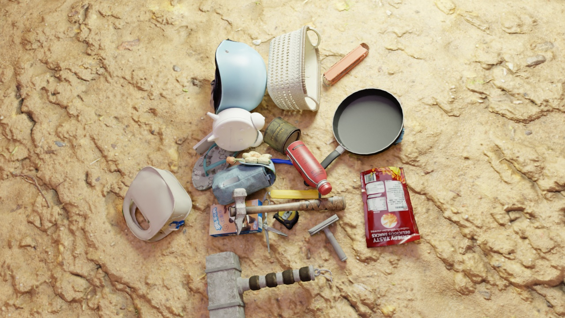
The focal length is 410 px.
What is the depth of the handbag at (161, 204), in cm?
118.5
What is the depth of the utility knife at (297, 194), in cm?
114.6
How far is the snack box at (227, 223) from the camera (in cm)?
113.4
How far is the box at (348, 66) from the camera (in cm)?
127.6
